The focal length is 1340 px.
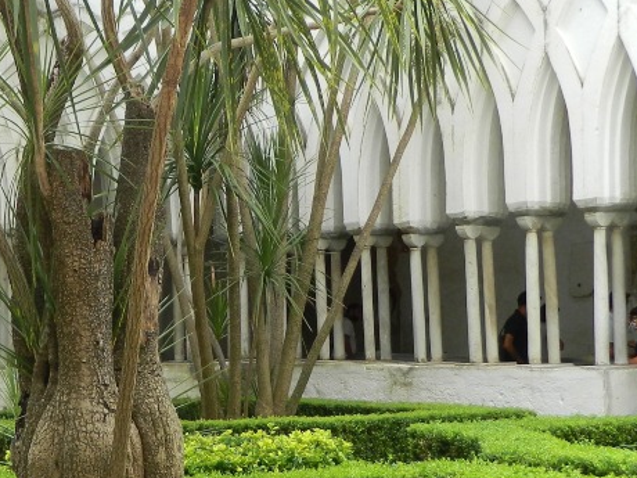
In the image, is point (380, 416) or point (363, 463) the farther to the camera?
point (380, 416)

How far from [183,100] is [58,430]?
1.27 metres

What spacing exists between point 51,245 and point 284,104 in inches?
39.5

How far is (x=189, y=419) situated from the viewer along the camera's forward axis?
11.1 meters

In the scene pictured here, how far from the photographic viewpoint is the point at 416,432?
9.09 meters

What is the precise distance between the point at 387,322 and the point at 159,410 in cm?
1069

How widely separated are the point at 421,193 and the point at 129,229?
31.3 feet

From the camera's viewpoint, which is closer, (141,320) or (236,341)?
(141,320)

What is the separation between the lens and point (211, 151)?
8500 millimetres

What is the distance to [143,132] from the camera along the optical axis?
515 cm

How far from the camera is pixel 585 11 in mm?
12915

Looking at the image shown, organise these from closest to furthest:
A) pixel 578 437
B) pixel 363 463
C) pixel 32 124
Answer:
1. pixel 32 124
2. pixel 363 463
3. pixel 578 437

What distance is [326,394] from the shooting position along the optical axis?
601 inches

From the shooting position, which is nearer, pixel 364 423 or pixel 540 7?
pixel 364 423

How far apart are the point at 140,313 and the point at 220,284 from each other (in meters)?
7.58

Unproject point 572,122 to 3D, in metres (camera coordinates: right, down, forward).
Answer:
(2.33, -1.08, 12.98)

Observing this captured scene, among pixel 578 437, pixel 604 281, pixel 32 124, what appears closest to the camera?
pixel 32 124

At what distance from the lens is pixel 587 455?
23.8 ft

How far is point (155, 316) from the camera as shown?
18.3 ft

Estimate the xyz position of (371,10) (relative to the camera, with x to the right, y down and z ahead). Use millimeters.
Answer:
(327, -1437, 8593)

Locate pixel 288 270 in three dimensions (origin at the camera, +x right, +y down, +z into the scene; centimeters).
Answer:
(-30, 31, 1337)

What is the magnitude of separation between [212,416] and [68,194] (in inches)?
225

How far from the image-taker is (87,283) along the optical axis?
488 cm
